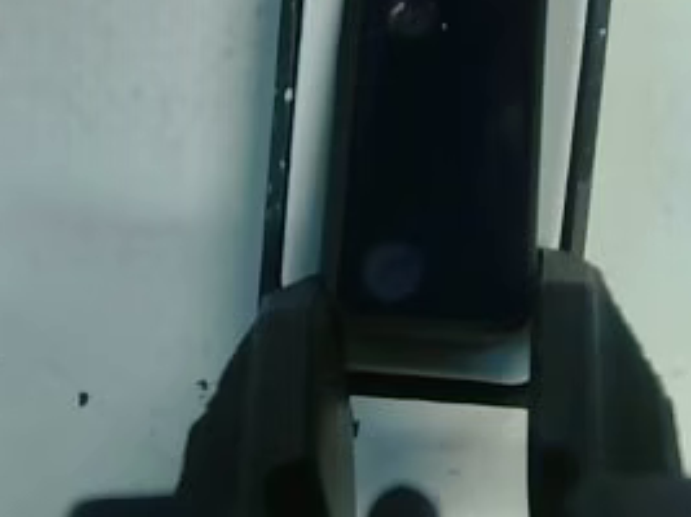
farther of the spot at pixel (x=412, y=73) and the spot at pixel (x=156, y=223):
spot at pixel (x=156, y=223)
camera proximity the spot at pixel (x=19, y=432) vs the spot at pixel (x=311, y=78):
spot at pixel (x=311, y=78)
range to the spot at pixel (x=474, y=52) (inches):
4.8
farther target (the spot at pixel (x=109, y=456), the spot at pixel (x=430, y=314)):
spot at pixel (x=109, y=456)
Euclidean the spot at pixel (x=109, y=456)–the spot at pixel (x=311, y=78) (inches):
3.2
